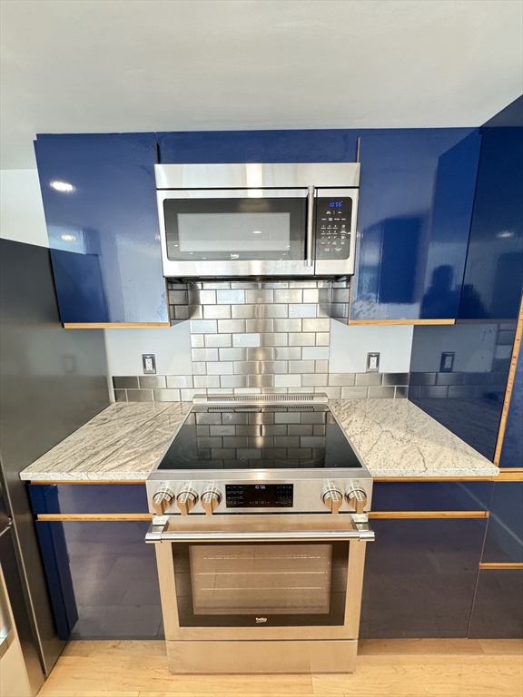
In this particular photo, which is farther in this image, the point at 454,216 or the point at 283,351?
the point at 283,351

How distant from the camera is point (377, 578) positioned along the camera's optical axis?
121 cm

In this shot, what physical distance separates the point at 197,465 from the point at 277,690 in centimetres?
99

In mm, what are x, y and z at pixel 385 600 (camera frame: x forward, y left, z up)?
(1233, -527, -1071)

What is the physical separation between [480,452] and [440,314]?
2.03 ft

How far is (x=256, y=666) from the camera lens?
1.21m

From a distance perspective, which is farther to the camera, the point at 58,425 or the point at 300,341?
the point at 300,341

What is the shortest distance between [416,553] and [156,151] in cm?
201

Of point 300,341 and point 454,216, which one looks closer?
point 454,216

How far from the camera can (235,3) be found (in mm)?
689

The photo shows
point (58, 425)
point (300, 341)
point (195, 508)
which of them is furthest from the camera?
point (300, 341)

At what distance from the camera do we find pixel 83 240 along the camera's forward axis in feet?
4.28

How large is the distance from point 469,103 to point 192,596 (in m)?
2.16

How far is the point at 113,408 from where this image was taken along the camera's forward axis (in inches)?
66.2

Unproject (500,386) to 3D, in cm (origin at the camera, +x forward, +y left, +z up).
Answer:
(111, -92, -14)

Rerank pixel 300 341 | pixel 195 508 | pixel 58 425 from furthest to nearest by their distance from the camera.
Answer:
pixel 300 341
pixel 58 425
pixel 195 508

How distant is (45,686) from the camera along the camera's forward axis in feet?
3.93

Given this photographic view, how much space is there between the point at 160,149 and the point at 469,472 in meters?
1.82

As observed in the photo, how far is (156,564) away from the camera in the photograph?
1196 millimetres

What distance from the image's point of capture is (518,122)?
1.05m

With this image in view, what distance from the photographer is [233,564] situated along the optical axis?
1.14 metres

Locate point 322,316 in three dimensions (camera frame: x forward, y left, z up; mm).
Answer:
(1662, -351, 185)

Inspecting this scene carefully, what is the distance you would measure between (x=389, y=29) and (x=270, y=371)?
139cm
